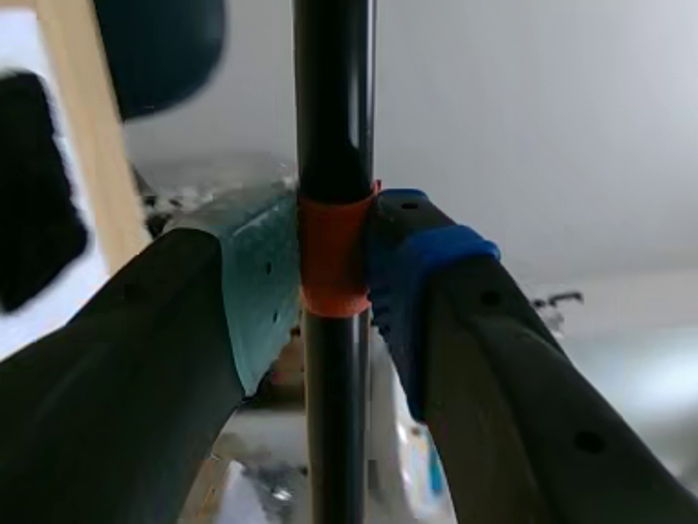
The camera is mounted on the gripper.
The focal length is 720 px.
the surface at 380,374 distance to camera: 224 centimeters
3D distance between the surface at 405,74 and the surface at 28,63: 140 centimeters
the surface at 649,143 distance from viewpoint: 189 centimeters
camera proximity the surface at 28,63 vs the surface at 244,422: The surface at 28,63
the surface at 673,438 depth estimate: 237 centimeters
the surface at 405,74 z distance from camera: 166 centimeters
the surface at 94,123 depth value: 55 centimeters
